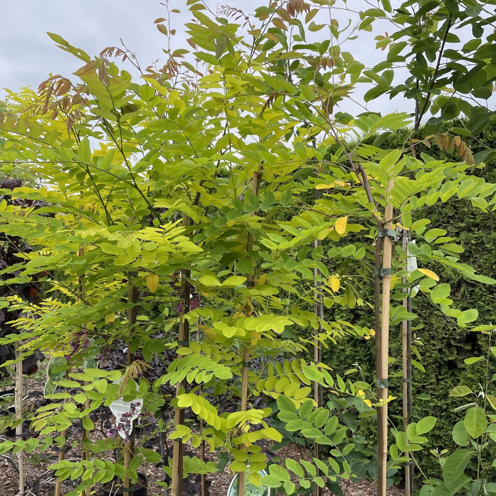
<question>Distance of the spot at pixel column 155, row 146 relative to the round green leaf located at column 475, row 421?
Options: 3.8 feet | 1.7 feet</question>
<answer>3.8 feet</answer>
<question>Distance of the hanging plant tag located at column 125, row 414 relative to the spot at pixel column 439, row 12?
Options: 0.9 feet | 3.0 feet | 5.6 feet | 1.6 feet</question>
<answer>5.6 feet</answer>
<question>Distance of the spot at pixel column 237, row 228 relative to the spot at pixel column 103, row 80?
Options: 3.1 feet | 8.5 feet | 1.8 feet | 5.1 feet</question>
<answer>1.8 feet</answer>
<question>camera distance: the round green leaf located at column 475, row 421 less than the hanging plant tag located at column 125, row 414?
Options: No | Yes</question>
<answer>Yes</answer>
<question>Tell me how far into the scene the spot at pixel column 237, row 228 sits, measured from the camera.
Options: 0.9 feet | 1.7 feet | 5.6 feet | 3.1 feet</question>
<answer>5.6 feet</answer>
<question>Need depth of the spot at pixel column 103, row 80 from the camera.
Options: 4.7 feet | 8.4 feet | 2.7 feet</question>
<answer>4.7 feet</answer>
